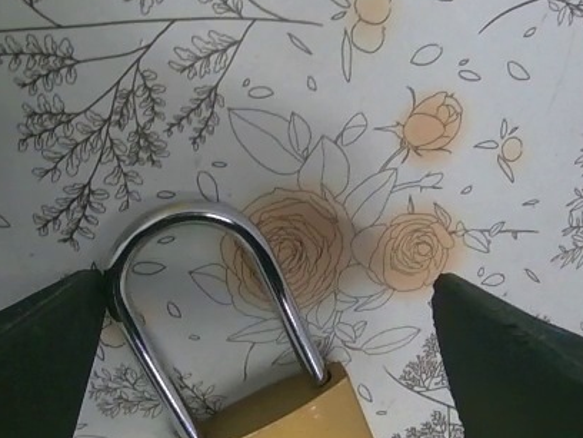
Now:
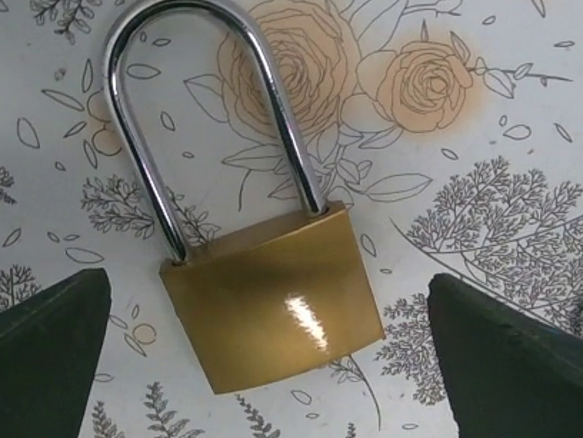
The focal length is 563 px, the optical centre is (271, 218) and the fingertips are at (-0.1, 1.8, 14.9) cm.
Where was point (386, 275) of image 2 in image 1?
[381, 416]
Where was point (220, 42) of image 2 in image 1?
[222, 236]
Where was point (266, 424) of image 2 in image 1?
out of view
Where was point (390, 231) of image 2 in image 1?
[384, 378]
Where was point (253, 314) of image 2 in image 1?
out of view
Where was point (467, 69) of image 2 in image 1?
[449, 232]
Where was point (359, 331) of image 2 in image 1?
out of view
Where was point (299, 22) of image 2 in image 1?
[297, 209]
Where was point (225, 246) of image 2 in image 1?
[235, 423]
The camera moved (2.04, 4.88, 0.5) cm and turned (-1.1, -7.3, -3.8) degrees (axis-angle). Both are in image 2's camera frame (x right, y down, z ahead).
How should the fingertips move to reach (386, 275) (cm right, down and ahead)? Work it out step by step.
Same point in image 1: (381, 416)
Lens distortion: small
Corrected for the turn = (381, 416) rotated by (1.1, 7.3, 3.8) degrees = (443, 420)
Disparity in y = 420 - 275 = 145 px
Pixels from centre = 420 - 218 = 202 px
Depth = (focal length · move down - pixels from centre · move ahead) / disparity = (563 · 4.88 - 202 · 0.5) / 145 = (2747.44 - 101) / 145 = 2646.44 / 145 = 18.3 cm
Right of the camera = (x - centre x) · depth / focal length = (386 - 271) · 18.3 / 563 = 3.7 cm
Down from the camera = (y - centre y) · depth / focal length = (275 - 218) · 18.3 / 563 = 1.9 cm
From the fingertips = (right, down, depth) - fingertips = (3.7, 1.9, 18.3) - (-0.1, 1.8, 14.9) = (3.8, 0.1, 3.4) cm
Would the fingertips close on that exact spot? no
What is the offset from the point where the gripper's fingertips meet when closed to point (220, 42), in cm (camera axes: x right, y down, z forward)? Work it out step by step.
Same point in image 1: (222, 236)
Lens distortion: small
Corrected for the turn = (222, 236) rotated by (1.1, 7.3, 3.8) degrees = (293, 224)
Disparity in y = 224 - 42 = 182 px
Pixels from centre = 224 - 218 = 6 px
Depth = (focal length · move down - pixels from centre · move ahead) / disparity = (563 · 4.88 - 6 · 0.5) / 182 = (2747.44 - 3) / 182 = 2744.44 / 182 = 15.1 cm
Right of the camera = (x - centre x) · depth / focal length = (220 - 271) · 15.1 / 563 = -1.4 cm
Down from the camera = (y - centre y) · depth / focal length = (42 - 218) · 15.1 / 563 = -4.7 cm
From the fingertips = (right, down, depth) - fingertips = (-1.4, -4.7, 15.1) - (-0.1, 1.8, 14.9) = (-1.3, -6.5, 0.2) cm
Would the fingertips close on that exact spot? no
